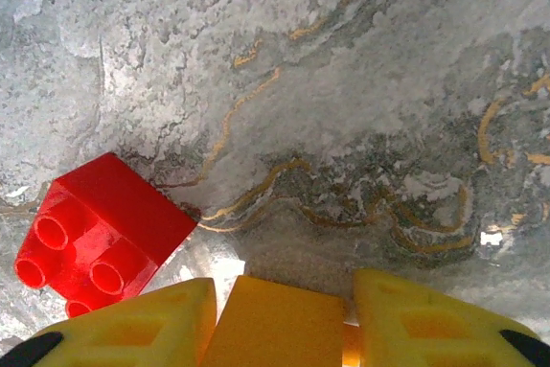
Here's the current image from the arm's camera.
The red brick at (x=98, y=230) is approximately three centimetres in width.
In camera coordinates, the yellow-orange brick at (x=275, y=327) has a depth of nine centimetres.
Measured in 3D, the distance from the red brick at (x=98, y=230) to the yellow-orange brick at (x=275, y=327) is five centimetres.
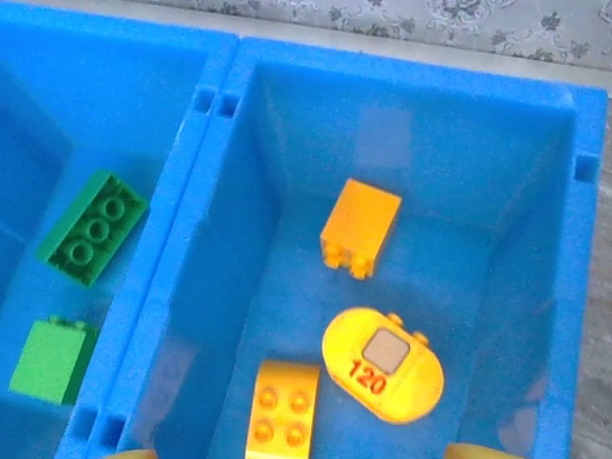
The orange brick at (x=360, y=227) is approximately three centimetres in width.
In camera coordinates, the rounded yellow brick at (x=283, y=423) has a depth of twenty-five centimetres.
Measured in 3D, the distance from the orange brick at (x=360, y=227) to the rounded yellow brick at (x=283, y=423) is eleven centimetres.
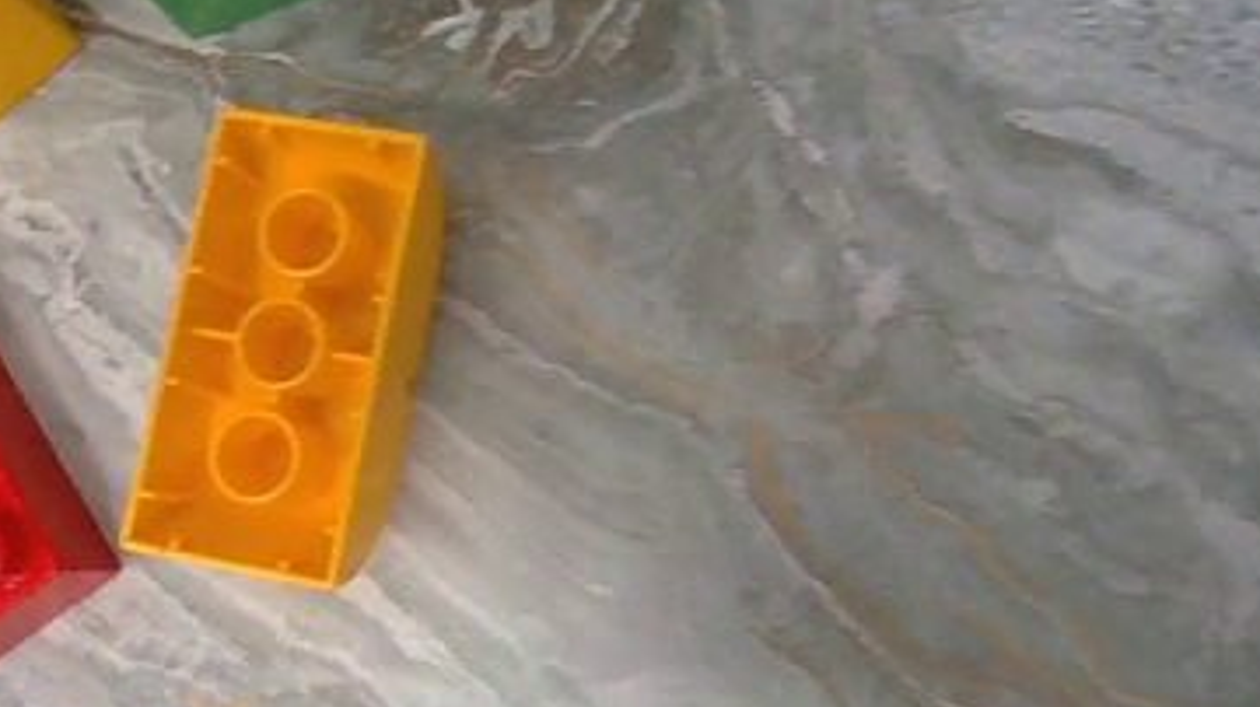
In camera coordinates, the orange brick has a depth of nineteen centimetres.
